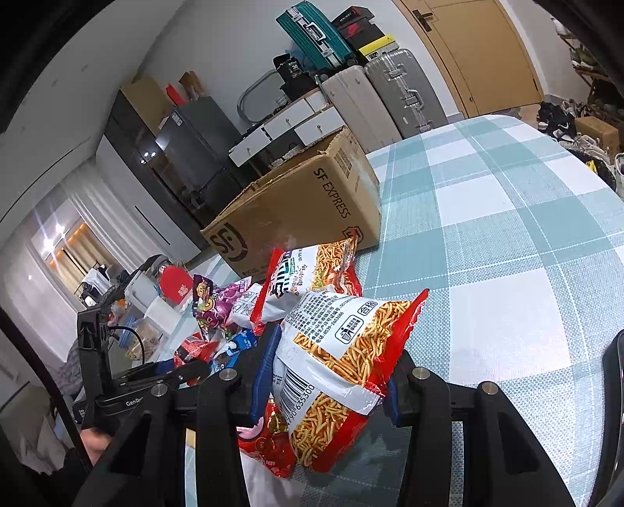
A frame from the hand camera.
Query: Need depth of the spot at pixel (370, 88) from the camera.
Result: 1311 mm
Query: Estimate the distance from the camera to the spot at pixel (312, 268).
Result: 207 mm
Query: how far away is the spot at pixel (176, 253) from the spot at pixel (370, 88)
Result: 3533 mm
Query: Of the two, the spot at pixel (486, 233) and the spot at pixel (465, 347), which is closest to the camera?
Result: the spot at pixel (465, 347)
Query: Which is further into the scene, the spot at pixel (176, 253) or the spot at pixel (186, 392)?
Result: the spot at pixel (176, 253)
